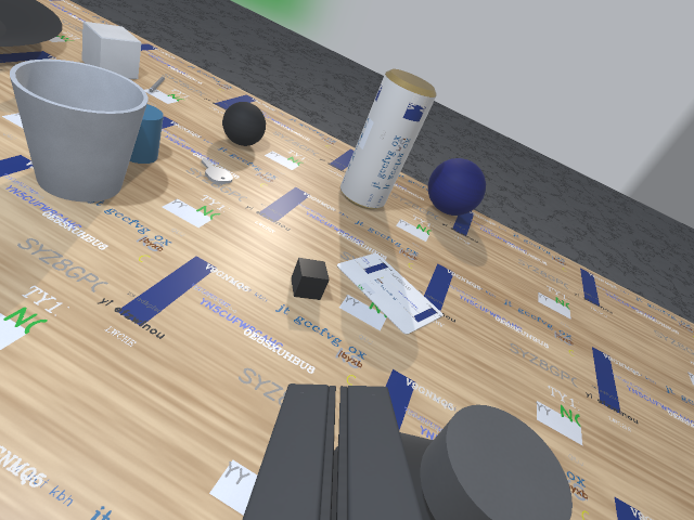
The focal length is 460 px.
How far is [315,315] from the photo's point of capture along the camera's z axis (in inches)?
13.04

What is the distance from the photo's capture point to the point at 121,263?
0.998 feet

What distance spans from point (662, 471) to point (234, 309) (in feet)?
1.08

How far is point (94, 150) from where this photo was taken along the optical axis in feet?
1.02

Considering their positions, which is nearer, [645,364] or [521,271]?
[645,364]

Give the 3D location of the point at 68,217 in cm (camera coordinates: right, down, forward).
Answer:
(-19.5, -3.0, 32.1)

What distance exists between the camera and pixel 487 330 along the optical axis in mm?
393

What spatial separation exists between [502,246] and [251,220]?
302 millimetres

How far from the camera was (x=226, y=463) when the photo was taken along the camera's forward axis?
226mm

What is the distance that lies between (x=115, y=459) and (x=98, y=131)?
20.7cm

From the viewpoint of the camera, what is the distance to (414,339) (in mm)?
350

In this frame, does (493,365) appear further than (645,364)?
No

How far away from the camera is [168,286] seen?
303mm

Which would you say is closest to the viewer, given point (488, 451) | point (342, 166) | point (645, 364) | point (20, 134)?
point (488, 451)

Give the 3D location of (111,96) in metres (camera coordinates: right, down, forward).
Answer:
(-0.182, -0.126, 0.352)

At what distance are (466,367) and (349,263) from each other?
0.13m

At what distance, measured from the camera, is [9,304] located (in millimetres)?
251
